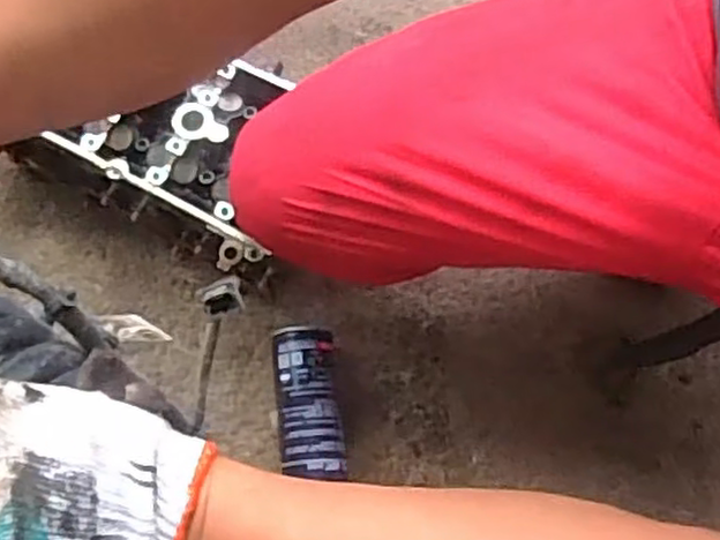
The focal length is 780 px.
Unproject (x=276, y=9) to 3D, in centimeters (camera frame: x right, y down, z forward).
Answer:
(-3.4, -10.6, 30.6)

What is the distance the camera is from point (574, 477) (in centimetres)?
78.4

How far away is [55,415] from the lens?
31.7 cm

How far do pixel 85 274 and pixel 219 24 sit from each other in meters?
0.56

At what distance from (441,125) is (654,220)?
5.64 inches

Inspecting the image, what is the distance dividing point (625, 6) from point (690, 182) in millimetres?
143

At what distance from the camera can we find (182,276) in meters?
0.81

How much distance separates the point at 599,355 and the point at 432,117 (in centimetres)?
38.6

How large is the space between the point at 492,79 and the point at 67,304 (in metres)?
0.32

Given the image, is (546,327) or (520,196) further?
(546,327)

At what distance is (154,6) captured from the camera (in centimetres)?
28.1

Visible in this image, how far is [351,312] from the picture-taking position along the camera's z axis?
0.81 metres

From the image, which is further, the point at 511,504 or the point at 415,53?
the point at 415,53

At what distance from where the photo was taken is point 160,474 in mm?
326

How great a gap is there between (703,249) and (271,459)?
0.45 meters

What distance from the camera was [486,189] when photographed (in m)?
0.51

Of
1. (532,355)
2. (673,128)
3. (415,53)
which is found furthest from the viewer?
(532,355)

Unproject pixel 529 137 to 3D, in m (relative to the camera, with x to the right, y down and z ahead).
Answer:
(0.104, -0.084, 0.500)

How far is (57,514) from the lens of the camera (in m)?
0.30

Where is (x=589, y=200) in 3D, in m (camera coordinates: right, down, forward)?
(0.133, -0.043, 0.479)

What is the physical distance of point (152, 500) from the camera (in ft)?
1.06

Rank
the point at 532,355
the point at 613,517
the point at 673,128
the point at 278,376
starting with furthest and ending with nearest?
the point at 532,355, the point at 278,376, the point at 673,128, the point at 613,517
